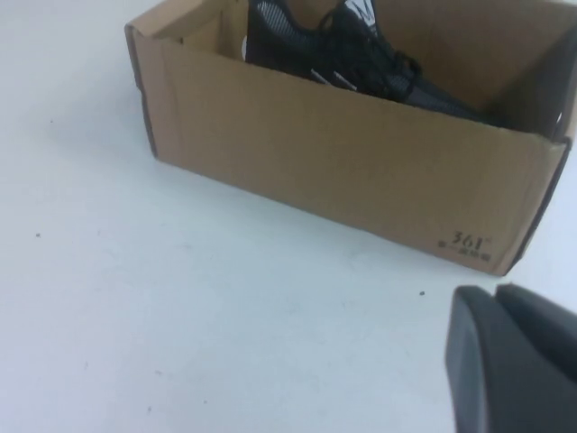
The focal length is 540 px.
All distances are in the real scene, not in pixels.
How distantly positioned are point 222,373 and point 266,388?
0.029 metres

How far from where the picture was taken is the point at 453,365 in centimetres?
11.7

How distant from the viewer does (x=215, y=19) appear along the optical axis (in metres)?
0.506

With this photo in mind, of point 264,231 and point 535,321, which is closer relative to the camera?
point 535,321

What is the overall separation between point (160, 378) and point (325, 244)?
6.01 inches

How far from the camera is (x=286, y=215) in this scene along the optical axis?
1.417 feet

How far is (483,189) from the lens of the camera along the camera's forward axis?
333 mm

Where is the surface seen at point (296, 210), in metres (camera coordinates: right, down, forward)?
(0.012, -0.010, 0.435)

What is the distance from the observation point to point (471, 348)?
10.2cm

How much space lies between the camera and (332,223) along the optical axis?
16.63 inches

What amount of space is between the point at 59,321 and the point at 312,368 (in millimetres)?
173

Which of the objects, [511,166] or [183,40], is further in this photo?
[183,40]

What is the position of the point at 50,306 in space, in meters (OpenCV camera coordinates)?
(-0.159, 0.058, 0.377)

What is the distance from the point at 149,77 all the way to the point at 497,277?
306 mm

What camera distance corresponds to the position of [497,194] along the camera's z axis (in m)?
0.330

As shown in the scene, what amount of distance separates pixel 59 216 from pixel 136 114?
0.151m

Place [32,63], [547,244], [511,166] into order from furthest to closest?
[32,63] → [547,244] → [511,166]

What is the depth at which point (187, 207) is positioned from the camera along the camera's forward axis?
44.4 cm

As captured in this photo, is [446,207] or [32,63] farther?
[32,63]

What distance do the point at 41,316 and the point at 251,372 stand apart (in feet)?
0.500

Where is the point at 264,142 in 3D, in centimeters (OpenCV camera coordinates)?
(-1.2, -6.2, 41.9)

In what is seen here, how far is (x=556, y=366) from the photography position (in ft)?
0.281

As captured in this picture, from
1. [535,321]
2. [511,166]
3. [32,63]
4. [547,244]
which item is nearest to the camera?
[535,321]
